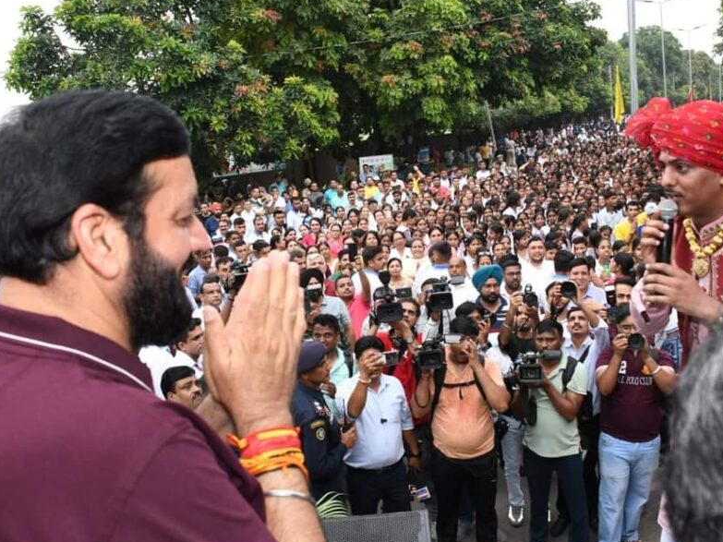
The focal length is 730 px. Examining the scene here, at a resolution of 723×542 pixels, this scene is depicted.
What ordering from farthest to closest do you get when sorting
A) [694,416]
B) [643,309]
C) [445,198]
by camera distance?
[445,198]
[643,309]
[694,416]

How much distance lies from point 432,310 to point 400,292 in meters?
0.52

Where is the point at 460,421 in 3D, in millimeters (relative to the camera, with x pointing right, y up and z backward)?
(638, -971, -4704)

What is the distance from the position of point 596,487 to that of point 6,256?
4.99m

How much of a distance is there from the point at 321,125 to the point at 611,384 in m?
15.6

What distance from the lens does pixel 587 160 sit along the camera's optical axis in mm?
25379

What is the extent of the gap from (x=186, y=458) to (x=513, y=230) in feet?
33.3

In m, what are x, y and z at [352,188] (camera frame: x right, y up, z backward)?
(-0.21, 1.92, -17.10)

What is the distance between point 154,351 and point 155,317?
4.23 metres

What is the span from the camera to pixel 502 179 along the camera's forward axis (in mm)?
19923

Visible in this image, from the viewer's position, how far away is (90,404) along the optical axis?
98 centimetres

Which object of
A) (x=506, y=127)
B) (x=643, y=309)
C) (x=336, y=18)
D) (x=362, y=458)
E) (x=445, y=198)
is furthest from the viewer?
(x=506, y=127)

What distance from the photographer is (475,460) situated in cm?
468

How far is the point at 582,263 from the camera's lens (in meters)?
6.61

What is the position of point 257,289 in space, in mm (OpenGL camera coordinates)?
(-189, -34, -1329)

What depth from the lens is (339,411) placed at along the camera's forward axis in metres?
4.77

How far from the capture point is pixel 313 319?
17.5ft

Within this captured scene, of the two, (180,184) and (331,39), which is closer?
(180,184)

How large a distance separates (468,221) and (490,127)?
2011 cm

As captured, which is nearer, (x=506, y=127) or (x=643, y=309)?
(x=643, y=309)

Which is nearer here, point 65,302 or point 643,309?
point 65,302

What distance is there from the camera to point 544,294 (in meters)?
7.02

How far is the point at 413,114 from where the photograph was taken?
21.8 metres
